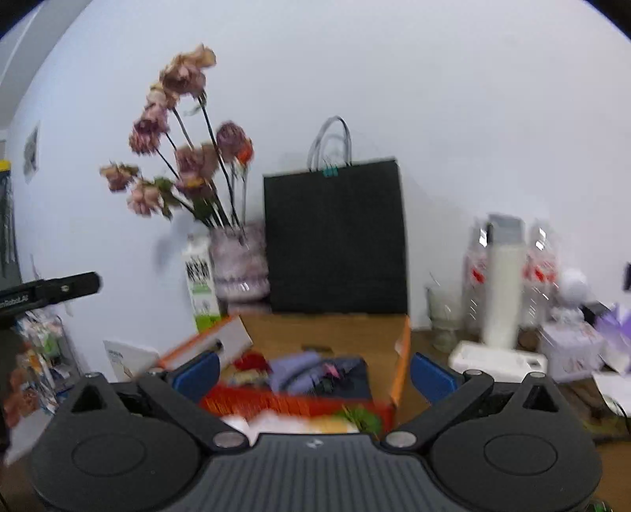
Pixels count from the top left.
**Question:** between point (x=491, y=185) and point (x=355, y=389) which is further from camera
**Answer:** Point (x=491, y=185)

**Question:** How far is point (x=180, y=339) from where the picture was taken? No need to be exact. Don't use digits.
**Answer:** Eighty-six centimetres

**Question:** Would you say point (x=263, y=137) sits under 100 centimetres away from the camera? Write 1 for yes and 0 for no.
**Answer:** 1

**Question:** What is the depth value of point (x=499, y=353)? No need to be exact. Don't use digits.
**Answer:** Thirty-eight centimetres

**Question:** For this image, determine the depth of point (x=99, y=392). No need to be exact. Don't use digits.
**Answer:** Six centimetres

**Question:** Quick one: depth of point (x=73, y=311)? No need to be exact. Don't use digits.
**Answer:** One hundred fifteen centimetres

